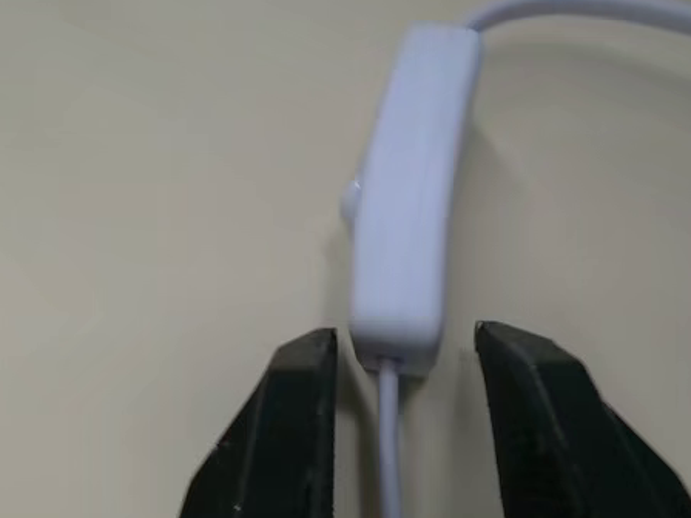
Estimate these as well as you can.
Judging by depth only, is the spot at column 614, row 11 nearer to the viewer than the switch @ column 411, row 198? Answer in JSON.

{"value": false}

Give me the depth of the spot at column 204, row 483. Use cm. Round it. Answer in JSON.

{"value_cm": 7}

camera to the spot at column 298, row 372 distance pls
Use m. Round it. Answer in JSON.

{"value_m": 0.08}

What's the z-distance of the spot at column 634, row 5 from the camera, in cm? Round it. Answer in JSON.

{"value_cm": 13}

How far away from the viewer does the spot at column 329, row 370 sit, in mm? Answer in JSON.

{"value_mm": 82}

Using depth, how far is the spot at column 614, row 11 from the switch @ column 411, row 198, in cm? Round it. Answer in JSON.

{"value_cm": 7}

